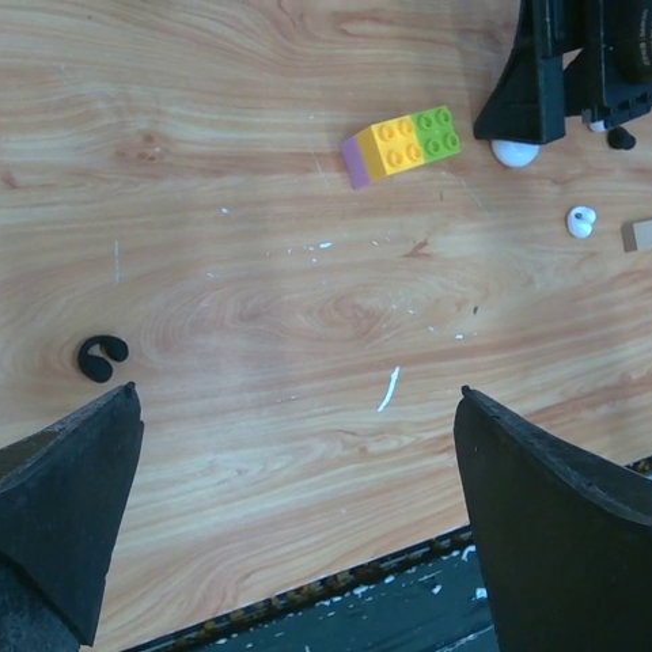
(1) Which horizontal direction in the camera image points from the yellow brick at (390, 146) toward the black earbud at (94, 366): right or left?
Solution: left
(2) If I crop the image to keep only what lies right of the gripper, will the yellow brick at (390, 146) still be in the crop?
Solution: yes
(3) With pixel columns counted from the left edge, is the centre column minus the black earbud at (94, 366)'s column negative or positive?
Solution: positive
